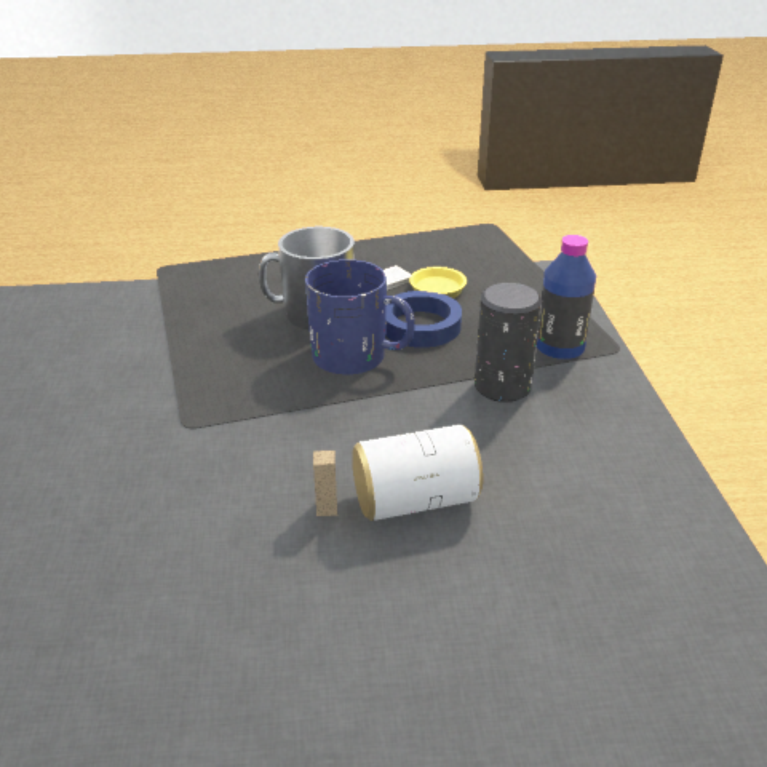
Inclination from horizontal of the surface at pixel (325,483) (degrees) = 90
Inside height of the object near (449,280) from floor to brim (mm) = 11
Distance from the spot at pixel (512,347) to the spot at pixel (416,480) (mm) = 220
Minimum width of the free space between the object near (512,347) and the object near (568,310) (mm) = 60
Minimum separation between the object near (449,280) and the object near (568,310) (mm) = 140
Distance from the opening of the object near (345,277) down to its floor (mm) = 103
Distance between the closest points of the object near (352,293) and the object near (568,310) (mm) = 161
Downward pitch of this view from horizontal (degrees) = 35
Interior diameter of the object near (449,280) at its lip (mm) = 71
